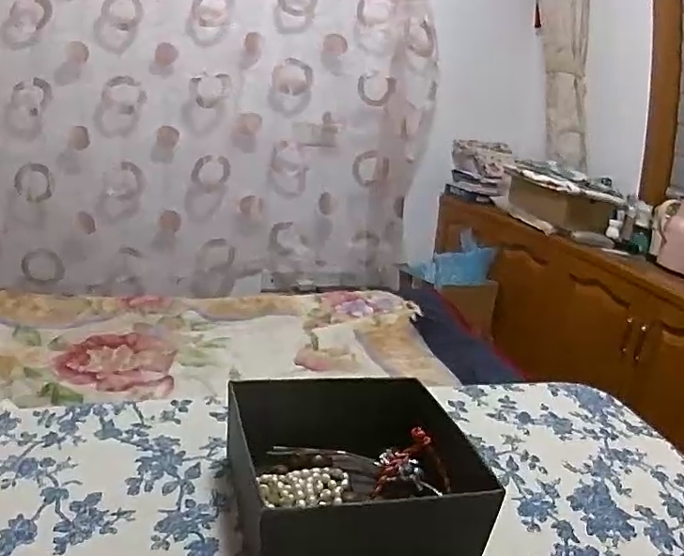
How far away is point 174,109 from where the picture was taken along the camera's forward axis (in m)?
1.996

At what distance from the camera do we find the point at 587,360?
1.665 m

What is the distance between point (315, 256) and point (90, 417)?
6.389ft

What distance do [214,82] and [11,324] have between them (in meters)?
1.214

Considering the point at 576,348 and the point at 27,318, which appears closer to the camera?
the point at 27,318

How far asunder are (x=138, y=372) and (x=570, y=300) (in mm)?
1318

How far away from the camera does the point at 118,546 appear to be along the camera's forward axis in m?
0.267

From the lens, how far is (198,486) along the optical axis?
0.328m

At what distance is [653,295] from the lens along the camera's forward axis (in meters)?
1.456

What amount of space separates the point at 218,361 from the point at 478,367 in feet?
1.898

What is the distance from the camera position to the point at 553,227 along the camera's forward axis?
187.1cm

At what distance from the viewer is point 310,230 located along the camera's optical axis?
229.2 centimetres

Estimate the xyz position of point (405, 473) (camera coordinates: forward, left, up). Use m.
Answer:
(0.309, -0.037, -0.107)

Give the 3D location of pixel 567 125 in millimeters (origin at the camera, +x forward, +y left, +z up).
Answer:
(2149, -899, 650)

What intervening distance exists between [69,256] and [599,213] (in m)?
1.879

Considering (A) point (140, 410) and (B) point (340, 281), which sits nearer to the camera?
(A) point (140, 410)

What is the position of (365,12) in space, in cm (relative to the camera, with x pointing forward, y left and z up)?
(213.0, -13.2, 106.4)

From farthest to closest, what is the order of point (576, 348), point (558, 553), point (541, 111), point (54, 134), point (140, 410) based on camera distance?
point (541, 111)
point (54, 134)
point (576, 348)
point (140, 410)
point (558, 553)

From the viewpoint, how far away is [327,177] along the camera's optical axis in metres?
2.257

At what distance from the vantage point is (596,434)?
467 mm

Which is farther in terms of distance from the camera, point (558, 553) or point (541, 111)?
point (541, 111)

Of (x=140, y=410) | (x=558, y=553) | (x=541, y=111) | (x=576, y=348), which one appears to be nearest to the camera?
(x=558, y=553)

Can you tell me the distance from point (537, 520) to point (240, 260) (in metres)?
1.976
